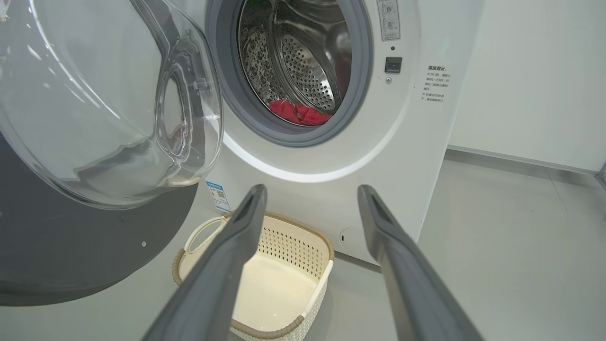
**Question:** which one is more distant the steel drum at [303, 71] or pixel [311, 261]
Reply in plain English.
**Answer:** Ranking the steel drum at [303, 71] and pixel [311, 261] by depth, the farther comes out as the steel drum at [303, 71].

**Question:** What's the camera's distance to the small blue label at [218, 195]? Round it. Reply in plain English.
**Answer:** The small blue label at [218, 195] appears at a camera distance of 67 cm.

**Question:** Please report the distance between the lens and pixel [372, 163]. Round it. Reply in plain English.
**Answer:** The estimated depth of pixel [372, 163] from the camera is 39 cm.

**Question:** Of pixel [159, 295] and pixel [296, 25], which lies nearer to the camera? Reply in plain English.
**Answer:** Comparing how far pixel [159, 295] and pixel [296, 25] are from the camera, the nearer is pixel [159, 295].

